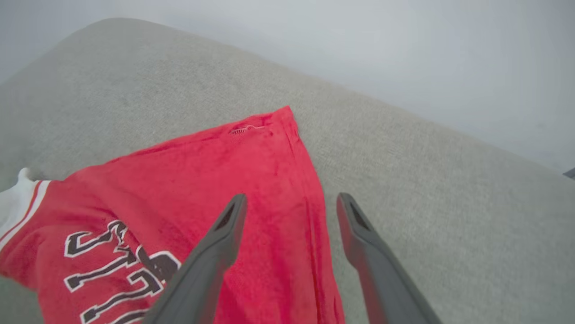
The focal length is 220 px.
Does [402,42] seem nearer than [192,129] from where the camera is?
No

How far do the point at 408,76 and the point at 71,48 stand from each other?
66.5 centimetres

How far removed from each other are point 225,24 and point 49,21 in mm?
673

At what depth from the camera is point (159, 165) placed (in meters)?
0.252

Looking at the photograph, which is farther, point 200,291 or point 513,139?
point 513,139

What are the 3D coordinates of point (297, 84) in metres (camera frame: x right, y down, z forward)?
(0.017, -0.114, 0.330)

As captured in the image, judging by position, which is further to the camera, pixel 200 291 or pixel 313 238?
pixel 313 238

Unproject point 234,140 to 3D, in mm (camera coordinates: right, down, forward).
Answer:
(-63, -25, 268)

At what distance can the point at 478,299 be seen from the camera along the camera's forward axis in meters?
0.185

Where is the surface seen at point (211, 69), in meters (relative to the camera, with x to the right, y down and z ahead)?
(-0.120, -0.147, 0.353)

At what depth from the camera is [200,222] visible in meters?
0.215

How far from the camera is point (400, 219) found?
0.220 meters

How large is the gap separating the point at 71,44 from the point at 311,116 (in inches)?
21.24

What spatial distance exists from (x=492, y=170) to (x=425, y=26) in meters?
0.221

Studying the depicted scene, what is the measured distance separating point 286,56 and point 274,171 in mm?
335

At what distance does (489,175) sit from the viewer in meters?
0.251

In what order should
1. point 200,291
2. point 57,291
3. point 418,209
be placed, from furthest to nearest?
point 418,209
point 57,291
point 200,291

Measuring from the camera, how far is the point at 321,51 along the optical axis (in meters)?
0.433

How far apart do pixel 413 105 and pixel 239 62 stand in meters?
0.333

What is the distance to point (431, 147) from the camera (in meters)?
0.270

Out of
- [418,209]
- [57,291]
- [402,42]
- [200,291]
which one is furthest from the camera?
[402,42]

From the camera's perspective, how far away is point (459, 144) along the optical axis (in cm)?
27.5

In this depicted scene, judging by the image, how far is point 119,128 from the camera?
293 millimetres
